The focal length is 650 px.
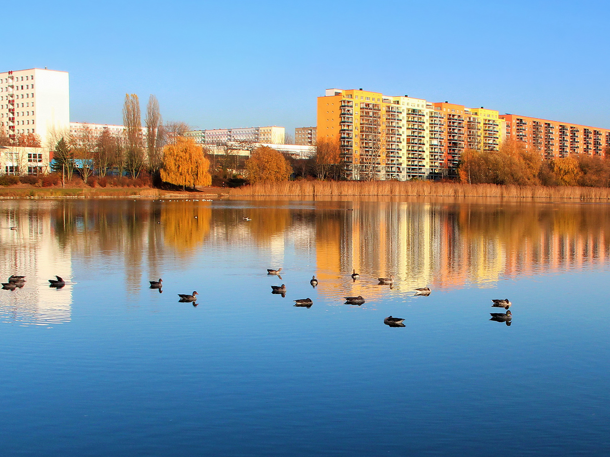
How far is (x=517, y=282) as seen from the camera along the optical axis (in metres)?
16.7

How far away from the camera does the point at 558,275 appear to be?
59.6 ft

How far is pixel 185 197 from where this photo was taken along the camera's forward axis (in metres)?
71.1

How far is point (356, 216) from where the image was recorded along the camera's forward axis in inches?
1596

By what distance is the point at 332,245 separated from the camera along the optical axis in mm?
24090

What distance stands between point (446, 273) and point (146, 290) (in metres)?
8.20

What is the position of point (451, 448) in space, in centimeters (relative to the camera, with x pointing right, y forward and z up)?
(145, 643, -217)

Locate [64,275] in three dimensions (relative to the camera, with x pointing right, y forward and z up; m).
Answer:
(-6.09, 16.40, -1.18)

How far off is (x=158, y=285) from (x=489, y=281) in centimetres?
833

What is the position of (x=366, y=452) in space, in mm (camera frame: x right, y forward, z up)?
(596, 6311, -2174)

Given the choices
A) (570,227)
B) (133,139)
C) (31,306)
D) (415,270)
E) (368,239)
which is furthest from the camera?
(133,139)

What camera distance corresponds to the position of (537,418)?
7216 millimetres

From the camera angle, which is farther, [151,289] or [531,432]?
[151,289]

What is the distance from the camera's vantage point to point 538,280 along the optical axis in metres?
17.1

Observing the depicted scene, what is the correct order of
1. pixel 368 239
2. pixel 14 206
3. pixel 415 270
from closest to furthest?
1. pixel 415 270
2. pixel 368 239
3. pixel 14 206

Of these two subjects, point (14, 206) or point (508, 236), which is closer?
point (508, 236)

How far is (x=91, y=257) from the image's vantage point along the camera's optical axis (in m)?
19.8

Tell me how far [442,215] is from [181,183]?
3868cm

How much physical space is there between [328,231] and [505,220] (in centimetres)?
1383

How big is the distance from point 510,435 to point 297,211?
38399mm

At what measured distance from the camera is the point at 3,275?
53.0ft

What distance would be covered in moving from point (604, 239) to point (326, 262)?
15.4 m

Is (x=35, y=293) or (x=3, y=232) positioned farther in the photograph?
(x=3, y=232)
